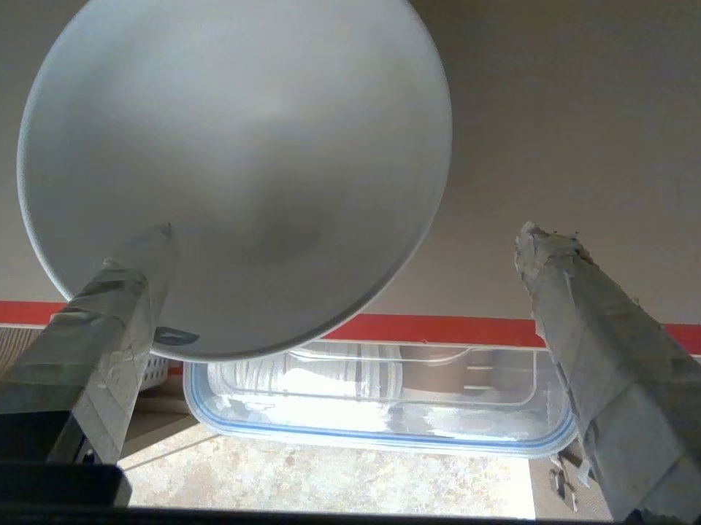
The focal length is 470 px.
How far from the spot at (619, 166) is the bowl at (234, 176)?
14.0 cm.

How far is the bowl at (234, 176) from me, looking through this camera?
16.9 cm.

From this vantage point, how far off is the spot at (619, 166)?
17.8 cm.

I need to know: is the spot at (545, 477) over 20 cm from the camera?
Yes.

